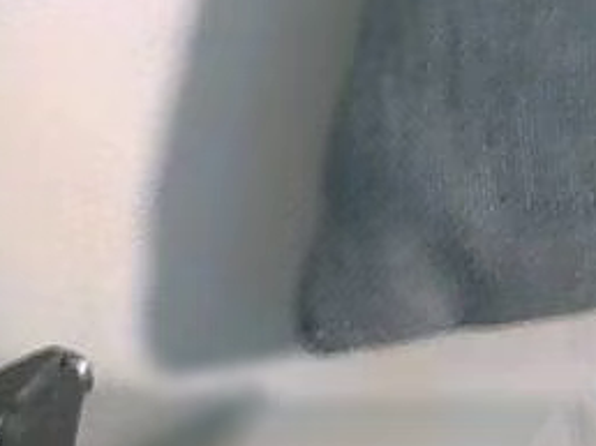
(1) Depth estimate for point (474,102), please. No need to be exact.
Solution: 15 cm
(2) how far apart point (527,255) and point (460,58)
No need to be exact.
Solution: 3 cm
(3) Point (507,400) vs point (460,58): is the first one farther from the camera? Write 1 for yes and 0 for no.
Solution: 1
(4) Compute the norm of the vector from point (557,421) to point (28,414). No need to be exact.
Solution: 14 cm
